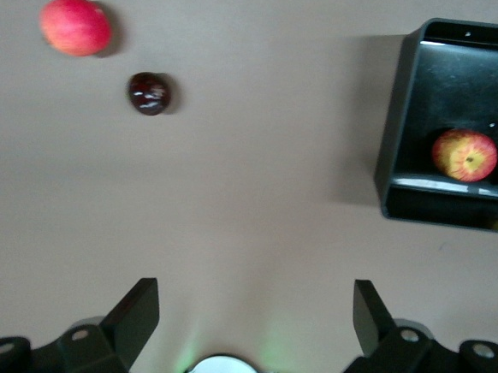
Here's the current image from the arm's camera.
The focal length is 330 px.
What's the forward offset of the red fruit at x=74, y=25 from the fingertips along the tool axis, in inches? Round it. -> 11
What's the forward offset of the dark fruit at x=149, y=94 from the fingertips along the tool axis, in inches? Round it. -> 12
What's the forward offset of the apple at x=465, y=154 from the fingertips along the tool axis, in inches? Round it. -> 11
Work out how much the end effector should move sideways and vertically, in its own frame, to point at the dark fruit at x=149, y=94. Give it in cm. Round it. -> 16 to the left, then 14 up
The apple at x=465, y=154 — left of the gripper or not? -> nope
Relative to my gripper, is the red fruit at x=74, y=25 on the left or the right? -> left
